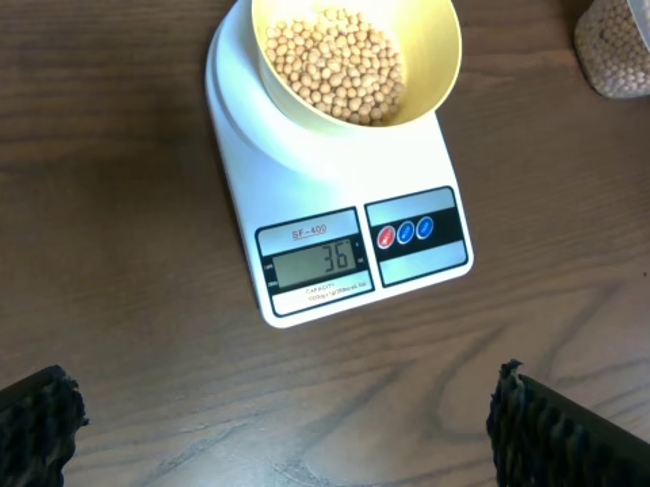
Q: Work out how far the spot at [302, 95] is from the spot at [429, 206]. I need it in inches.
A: Approximately 4.4 inches.
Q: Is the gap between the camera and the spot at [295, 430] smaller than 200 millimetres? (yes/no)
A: no
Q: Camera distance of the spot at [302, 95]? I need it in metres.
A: 0.260 metres.
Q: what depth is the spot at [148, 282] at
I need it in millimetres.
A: Depth: 257 millimetres.
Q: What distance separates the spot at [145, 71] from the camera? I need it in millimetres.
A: Somewhere near 279 millimetres.
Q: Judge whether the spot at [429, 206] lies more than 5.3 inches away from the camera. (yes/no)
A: yes
